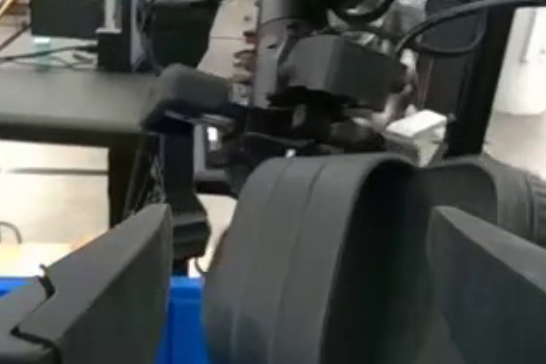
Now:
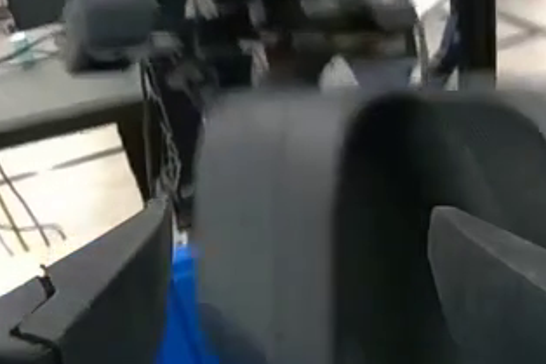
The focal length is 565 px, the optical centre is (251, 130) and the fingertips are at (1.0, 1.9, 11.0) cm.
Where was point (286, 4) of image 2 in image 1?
[322, 117]
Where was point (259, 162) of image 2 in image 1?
[290, 205]
